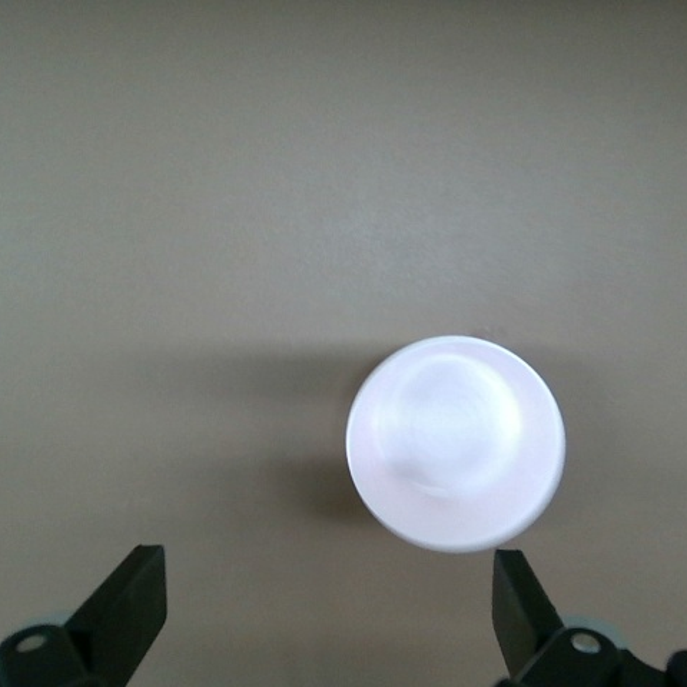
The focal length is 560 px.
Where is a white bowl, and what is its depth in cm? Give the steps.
Pixel: (455, 435)
Edges: (347, 444), (564, 444)
Size in the image = 564 − 347 = 217 px
True size ≈ 12.6 cm
Distance from the camera = focal length × true size ÷ size in the image = 560 × 12.6 ÷ 217 = 32.5 cm
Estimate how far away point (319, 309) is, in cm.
34.2
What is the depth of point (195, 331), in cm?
34.6
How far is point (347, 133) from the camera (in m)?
0.330
